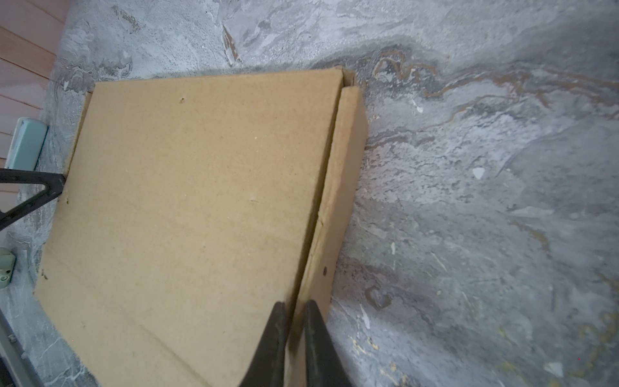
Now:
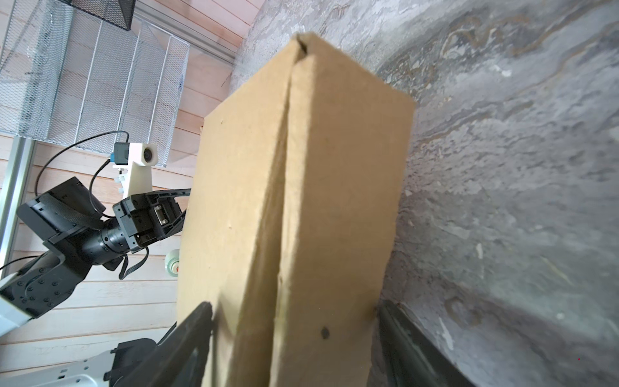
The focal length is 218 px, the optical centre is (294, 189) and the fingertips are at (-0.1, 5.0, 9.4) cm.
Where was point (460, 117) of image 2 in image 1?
[385, 136]
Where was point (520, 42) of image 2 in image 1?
[430, 88]
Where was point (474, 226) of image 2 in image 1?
[390, 228]
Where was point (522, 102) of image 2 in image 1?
[428, 136]
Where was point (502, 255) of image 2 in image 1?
[408, 251]
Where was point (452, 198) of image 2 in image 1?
[375, 204]
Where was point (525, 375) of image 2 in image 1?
[416, 337]
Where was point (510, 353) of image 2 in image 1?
[409, 323]
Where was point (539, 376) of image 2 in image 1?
[424, 335]
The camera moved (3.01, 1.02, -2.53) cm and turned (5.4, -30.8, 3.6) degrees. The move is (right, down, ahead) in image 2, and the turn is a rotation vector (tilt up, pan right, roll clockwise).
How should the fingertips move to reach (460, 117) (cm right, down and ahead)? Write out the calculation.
Match in image 1: (385, 136)
Lens distortion: small
Without the rotation = (385, 136) rotated by (-5.4, 30.8, -3.6) degrees = (575, 123)
Shift in x = 575 − 460 = 115 px
Pixels from centre = 575 − 294 = 281 px
Depth = (focal length × move right − pixels from centre × move ahead) ÷ shift = (218 × 3.01 − 281 × (-2.53)) ÷ 115 = (656.18 − (-710.93)) ÷ 115 = 1367.11 ÷ 115 = 11.9 cm
Right of the camera ≈ 9.2 cm
Down from the camera ≈ -3.7 cm
From the fingertips = (right, down, depth) − fingertips = (9.2, -3.7, 11.9) − (-0.1, 5.0, 9.4) = (9.3, -8.7, 2.5) cm
If I closed now, would that point be between the fingertips? no
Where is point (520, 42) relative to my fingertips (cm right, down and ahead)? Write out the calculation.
Match in image 1: (430, 88)
Lens distortion: small
Without the rotation = (430, 88) rotated by (-5.4, 30.8, -3.6) degrees = (677, 26)
Shift in x = 677 − 520 = 157 px
Pixels from centre = 677 − 294 = 383 px
Depth = (focal length × move right − pixels from centre × move ahead) ÷ shift = (218 × 3.01 − 383 × (-2.53)) ÷ 157 = (656.18 − (-968.99)) ÷ 157 = 1625.17 ÷ 157 = 10.4 cm
Right of the camera ≈ 10.8 cm
Down from the camera ≈ -6.6 cm
From the fingertips = (right, down, depth) − fingertips = (10.8, -6.6, 10.4) − (-0.1, 5.0, 9.4) = (10.9, -11.6, 1.0) cm
If I closed now, would that point be between the fingertips? no
